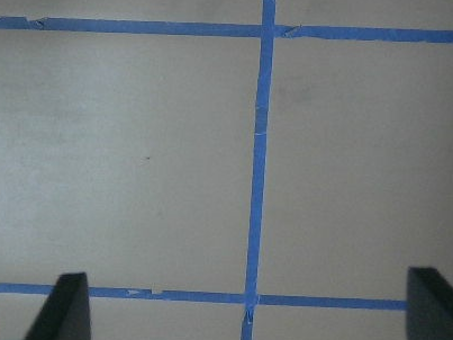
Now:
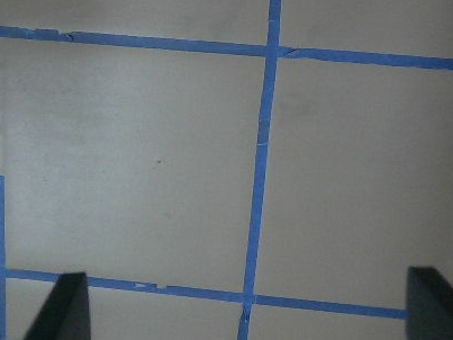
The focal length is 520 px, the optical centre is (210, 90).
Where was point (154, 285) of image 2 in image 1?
[149, 291]
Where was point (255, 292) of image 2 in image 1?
[258, 291]
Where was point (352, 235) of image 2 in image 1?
[360, 226]
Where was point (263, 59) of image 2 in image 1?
[258, 40]
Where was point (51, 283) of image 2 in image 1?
[36, 294]
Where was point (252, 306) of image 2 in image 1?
[255, 307]
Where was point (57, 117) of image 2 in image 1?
[31, 115]
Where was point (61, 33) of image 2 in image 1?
[29, 20]
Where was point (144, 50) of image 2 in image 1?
[125, 35]
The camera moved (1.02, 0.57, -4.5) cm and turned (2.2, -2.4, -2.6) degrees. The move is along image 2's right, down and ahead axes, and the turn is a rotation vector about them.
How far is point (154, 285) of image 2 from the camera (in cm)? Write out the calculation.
In image 1: (149, 291)
Lens distortion: small
With the camera's turn undone = (149, 291) rotated by (-2.2, 2.4, 2.6) degrees = (161, 311)
Disparity in y = 311 - 285 = 26 px
Pixels from centre = 311 - 90 = 221 px
Depth = (focal length * move down - pixels from centre * move ahead) / disparity = (520 * 0.57 - 221 * (-4.5)) / 26 = (296.4 - (-994.5)) / 26 = 1290.9 / 26 = 49.7 cm
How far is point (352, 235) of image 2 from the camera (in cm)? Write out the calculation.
In image 1: (360, 226)
Lens distortion: small
With the camera's turn undone = (360, 226) rotated by (-2.2, 2.4, 2.6) degrees = (379, 257)
Disparity in x = 379 - 352 = 27 px
Pixels from centre = 379 - 210 = 169 px
Depth = (focal length * move right - pixels from centre * move ahead) / disparity = (520 * 1.02 - 169 * (-4.5)) / 27 = (530.4 - (-760.5)) / 27 = 1290.9 / 27 = 47.8 cm
